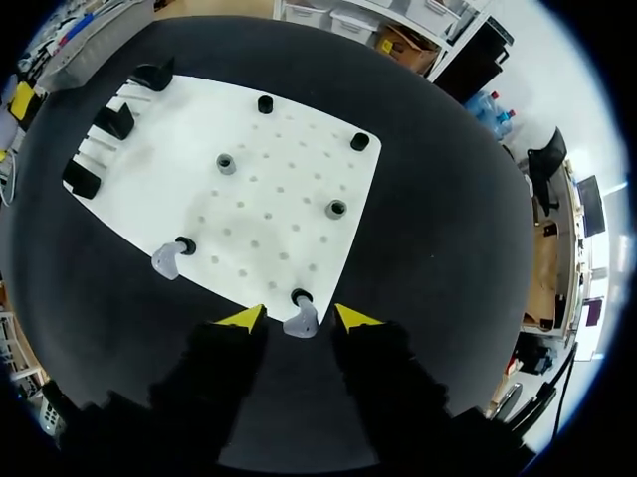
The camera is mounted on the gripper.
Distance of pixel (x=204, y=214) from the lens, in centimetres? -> 12.8 cm, roughly.
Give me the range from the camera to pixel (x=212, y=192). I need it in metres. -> Maybe 0.131 m.
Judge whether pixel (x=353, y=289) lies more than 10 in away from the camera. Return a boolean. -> False
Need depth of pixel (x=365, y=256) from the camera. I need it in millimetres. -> Roughly 145 mm from the viewpoint.
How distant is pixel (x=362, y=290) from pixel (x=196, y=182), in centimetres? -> Roughly 13.9 cm.
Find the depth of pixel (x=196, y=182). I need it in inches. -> 5.1 in or so.
